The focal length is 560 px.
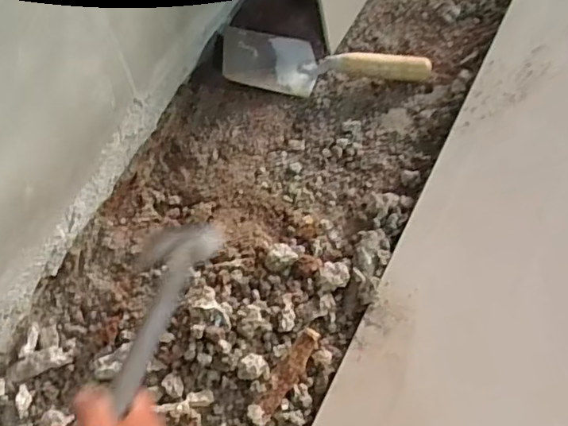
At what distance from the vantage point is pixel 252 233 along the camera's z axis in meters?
0.696

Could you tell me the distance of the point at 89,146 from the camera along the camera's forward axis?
0.592m

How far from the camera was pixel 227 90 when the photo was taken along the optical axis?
78.2 cm

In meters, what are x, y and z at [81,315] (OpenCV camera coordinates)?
(-0.240, 0.121, 0.651)

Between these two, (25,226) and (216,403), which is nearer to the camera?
(25,226)

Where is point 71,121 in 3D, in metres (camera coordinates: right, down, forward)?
(-0.211, -0.090, 0.542)

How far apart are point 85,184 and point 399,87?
1.482 ft

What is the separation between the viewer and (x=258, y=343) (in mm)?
618

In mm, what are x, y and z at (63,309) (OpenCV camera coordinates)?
(-262, 115, 651)

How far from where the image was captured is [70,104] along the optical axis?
53.0 centimetres

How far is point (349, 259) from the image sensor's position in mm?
672

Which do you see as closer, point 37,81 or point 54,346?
point 37,81

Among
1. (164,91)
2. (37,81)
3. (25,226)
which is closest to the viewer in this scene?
(37,81)

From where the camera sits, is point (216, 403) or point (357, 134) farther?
point (357, 134)

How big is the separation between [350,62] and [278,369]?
1.375 ft

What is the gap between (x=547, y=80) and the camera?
77.0 cm

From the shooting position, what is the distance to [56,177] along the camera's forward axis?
0.556 meters

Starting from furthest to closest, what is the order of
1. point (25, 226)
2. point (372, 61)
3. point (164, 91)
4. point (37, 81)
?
point (372, 61)
point (164, 91)
point (25, 226)
point (37, 81)

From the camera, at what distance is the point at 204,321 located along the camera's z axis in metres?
0.604

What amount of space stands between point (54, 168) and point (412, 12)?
1.912ft

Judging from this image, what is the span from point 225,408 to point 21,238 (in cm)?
27.9

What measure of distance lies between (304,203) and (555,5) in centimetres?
46.9

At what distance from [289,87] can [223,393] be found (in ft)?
1.386
